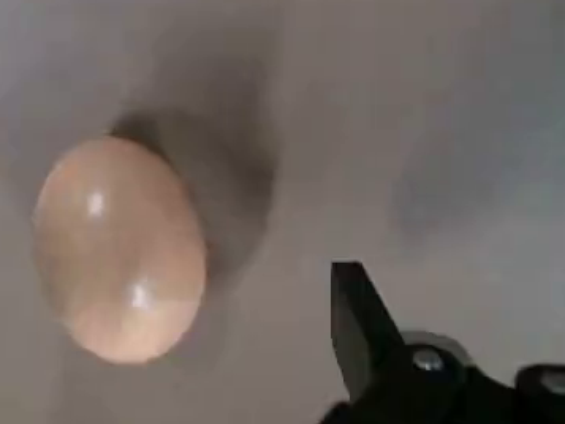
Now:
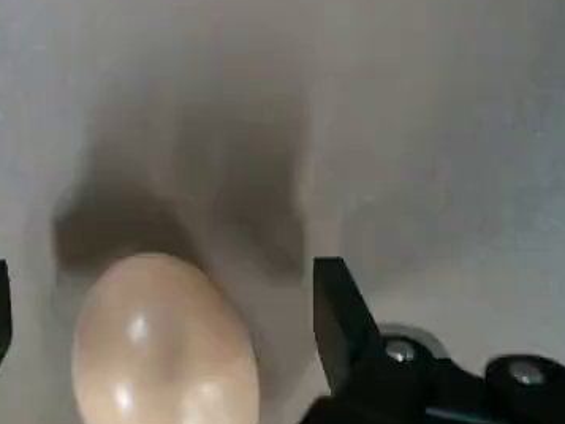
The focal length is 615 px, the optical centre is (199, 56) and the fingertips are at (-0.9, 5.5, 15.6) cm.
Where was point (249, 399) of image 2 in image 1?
[196, 279]
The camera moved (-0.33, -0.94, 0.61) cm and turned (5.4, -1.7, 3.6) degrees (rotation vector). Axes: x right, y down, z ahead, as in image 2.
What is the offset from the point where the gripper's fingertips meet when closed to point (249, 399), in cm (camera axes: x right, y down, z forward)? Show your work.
Same point in image 1: (196, 279)
Lens distortion: small
Corrected for the turn = (196, 279) rotated by (-5.4, 1.7, -3.6) degrees = (231, 346)
Parallax in y = 346 - 399 = -53 px
Pixels from centre = 346 - 56 = 290 px
Depth = (focal length · move down - pixels from centre · move ahead) / parallax = (615 · (-0.94) - 290 · 0.61) / (-53) = (-578.1 - 176.9) / (-53) = -755 / (-53) = 14.2 cm
Right of the camera = (x - centre x) · depth / focal length = (249 - 199) · 14.2 / 615 = 1.2 cm
Down from the camera = (y - centre y) · depth / focal length = (399 - 56) · 14.2 / 615 = 7.9 cm
From the fingertips = (right, down, depth) - fingertips = (1.2, 7.9, 14.2) - (-0.9, 5.5, 15.6) = (2.1, 2.4, -1.4) cm
Between the fingers? no
